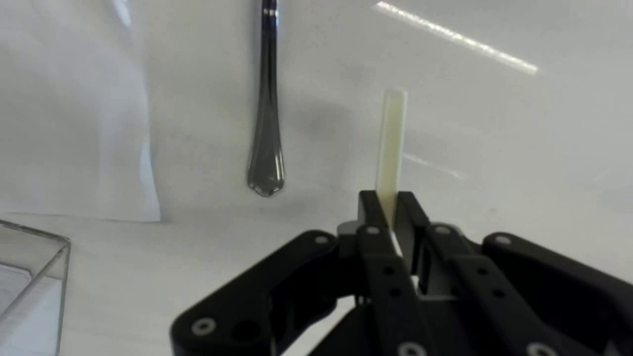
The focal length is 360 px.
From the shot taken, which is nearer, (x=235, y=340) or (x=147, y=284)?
(x=235, y=340)

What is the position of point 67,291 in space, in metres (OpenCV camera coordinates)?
(-0.164, 0.073, 0.237)

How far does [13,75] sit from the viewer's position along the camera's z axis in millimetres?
164

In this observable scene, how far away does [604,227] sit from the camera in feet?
0.73

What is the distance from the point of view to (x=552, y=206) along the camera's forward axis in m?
0.21

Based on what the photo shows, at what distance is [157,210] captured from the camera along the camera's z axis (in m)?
0.21

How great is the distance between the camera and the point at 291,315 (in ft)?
0.35

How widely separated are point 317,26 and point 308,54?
0.042ft

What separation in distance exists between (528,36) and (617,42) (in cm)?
4.3

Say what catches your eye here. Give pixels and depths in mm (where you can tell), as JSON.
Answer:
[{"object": "clear holder", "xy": [67, 242]}, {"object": "knife", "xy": [393, 133], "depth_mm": 156}, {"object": "spoon", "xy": [265, 163], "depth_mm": 194}]

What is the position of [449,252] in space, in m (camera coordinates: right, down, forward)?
(0.040, 0.022, 0.111)

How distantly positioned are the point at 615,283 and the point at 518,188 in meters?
0.12

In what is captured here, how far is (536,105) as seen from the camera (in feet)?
0.60

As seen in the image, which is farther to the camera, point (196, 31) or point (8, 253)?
point (8, 253)

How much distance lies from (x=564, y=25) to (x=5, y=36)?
24.6 centimetres

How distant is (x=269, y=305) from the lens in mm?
94

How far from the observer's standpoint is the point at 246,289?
0.314 ft

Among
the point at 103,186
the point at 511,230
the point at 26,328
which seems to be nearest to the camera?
the point at 103,186
